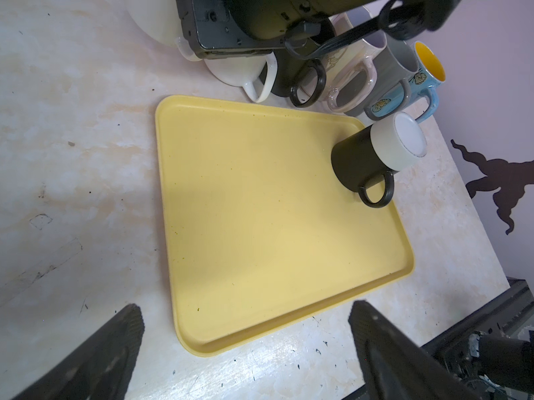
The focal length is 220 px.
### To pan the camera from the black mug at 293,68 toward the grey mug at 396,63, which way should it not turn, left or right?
Left.

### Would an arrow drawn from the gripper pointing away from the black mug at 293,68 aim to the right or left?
Left.

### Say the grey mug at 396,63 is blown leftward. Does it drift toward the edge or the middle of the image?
The middle.

